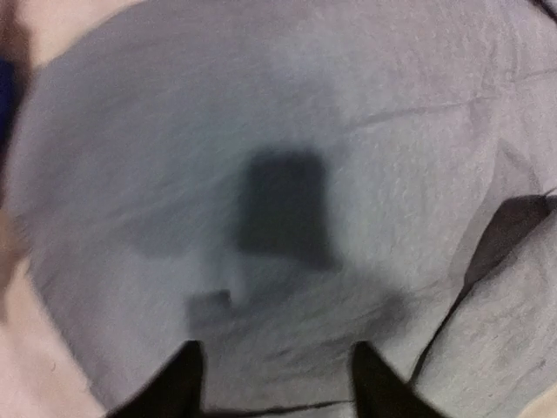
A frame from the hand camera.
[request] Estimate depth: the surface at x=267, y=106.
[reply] Depth: 0.137 meters.
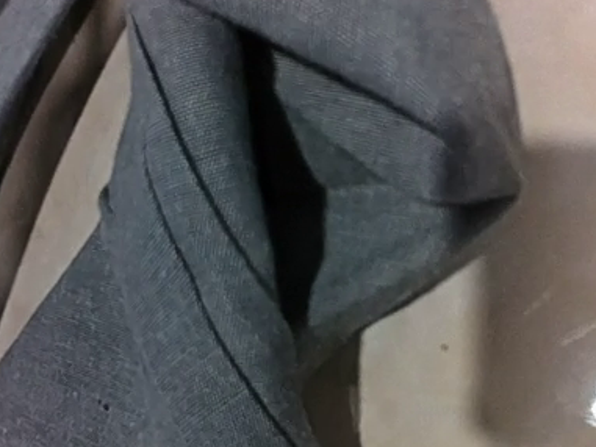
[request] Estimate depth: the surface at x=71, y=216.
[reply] Depth: 0.107 meters.
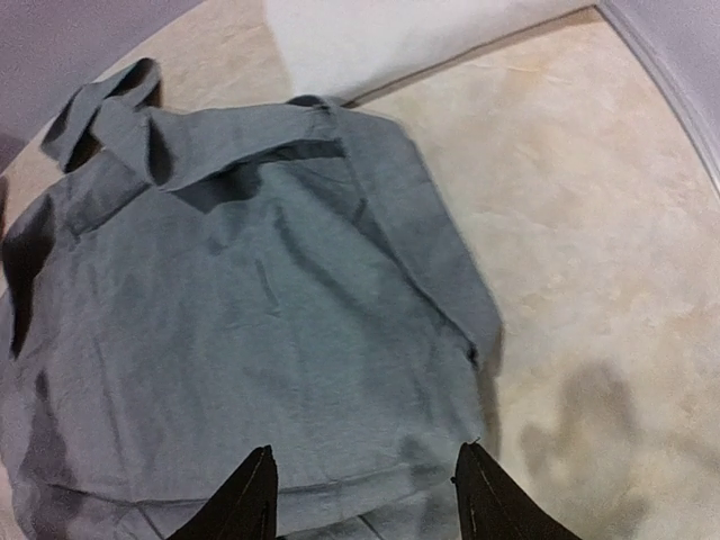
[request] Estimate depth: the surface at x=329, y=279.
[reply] Depth: 0.225 meters.
